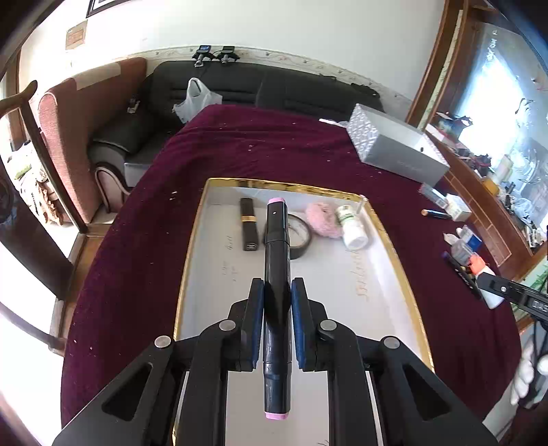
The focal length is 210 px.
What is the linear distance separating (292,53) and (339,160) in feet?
4.276

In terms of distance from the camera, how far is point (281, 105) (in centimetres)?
118.3

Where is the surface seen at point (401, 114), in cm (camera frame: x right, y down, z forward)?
(114.3, -106.4, 140.9)

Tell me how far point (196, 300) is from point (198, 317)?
0.055 feet

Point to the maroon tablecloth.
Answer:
[136, 257]

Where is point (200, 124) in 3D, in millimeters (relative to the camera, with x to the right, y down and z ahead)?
(-172, -254, 423)

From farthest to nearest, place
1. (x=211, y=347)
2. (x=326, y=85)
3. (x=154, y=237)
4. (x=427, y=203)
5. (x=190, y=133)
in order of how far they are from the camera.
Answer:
(x=326, y=85) → (x=427, y=203) → (x=190, y=133) → (x=154, y=237) → (x=211, y=347)

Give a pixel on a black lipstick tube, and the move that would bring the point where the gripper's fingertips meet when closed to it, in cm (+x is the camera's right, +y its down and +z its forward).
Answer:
[248,225], offset (-2.9, -4.4, 10.7)

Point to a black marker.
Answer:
(276, 274)

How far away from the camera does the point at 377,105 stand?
124.3cm

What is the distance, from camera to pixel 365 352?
63mm

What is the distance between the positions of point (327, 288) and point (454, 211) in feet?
1.614

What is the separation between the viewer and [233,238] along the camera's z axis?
237 mm

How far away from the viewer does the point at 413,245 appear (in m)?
0.310

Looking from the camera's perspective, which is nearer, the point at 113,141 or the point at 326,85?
the point at 113,141

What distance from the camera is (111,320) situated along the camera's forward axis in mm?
138

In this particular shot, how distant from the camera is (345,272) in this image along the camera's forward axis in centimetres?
24.1

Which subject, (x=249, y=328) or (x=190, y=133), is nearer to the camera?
(x=249, y=328)

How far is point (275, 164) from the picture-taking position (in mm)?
371

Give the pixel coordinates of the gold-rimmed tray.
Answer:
(192, 240)

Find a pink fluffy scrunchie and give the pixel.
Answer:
(324, 221)

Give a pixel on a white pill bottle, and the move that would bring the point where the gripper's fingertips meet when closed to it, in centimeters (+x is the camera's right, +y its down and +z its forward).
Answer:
[352, 231], offset (10.0, -3.7, 12.5)
